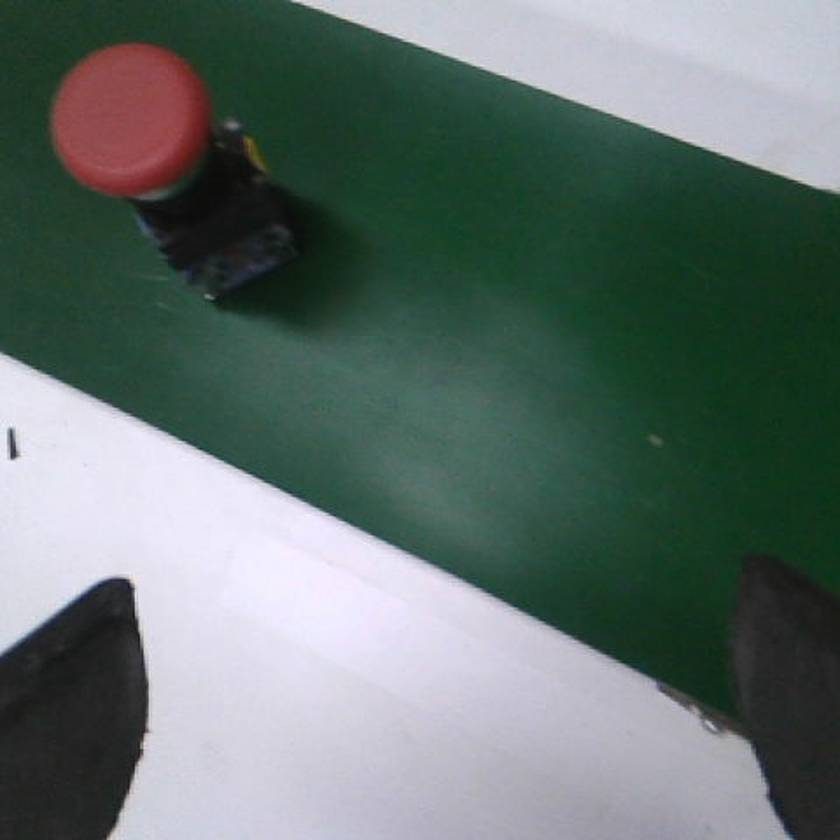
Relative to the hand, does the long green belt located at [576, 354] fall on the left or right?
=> From what I can see, right.
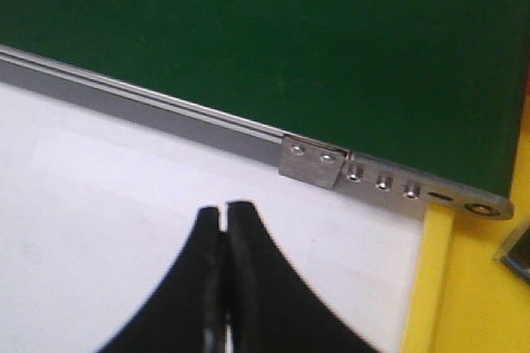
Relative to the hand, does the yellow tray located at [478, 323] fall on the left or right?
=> From what I can see, right.
